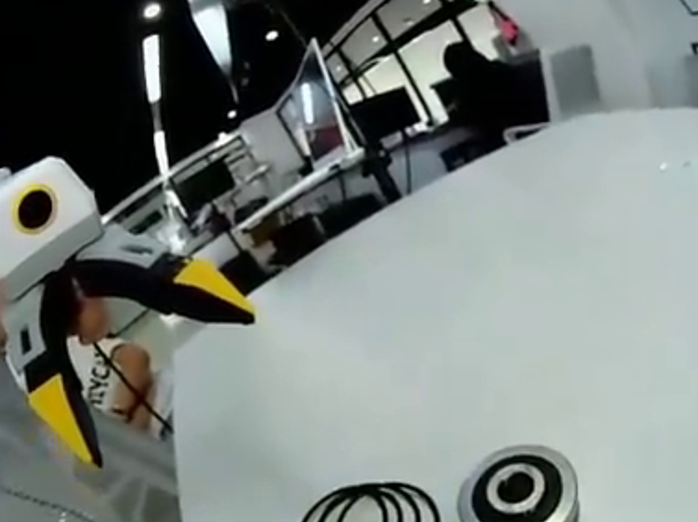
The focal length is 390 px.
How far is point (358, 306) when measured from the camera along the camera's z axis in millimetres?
350

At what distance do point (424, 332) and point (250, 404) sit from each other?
5.59 inches

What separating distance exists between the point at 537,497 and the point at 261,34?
168.18 inches

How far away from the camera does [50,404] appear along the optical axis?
0.417 ft

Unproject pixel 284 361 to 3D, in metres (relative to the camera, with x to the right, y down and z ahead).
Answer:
(-0.055, 0.084, 0.319)

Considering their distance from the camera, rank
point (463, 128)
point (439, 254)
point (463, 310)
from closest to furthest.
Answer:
1. point (463, 310)
2. point (439, 254)
3. point (463, 128)

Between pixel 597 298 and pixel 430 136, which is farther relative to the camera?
pixel 430 136

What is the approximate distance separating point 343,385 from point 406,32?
380.9 cm

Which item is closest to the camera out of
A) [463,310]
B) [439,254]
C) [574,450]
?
[574,450]

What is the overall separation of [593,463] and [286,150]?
4.987 m

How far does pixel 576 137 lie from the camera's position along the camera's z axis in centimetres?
64.5

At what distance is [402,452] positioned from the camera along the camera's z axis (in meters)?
0.166

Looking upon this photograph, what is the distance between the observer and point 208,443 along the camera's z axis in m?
0.256

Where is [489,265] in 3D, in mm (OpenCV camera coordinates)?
(114, 0, 306)

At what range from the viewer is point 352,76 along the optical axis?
3975 mm

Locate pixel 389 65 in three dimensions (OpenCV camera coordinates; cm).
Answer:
(37.4, -200.4, 359.9)

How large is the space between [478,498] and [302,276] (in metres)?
0.449

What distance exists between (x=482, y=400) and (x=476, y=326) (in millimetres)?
69

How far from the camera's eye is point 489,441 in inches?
5.83

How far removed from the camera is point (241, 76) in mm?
798

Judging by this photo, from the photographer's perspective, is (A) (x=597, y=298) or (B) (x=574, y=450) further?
(A) (x=597, y=298)

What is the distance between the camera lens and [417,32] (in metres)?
3.158

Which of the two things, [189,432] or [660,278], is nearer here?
[660,278]
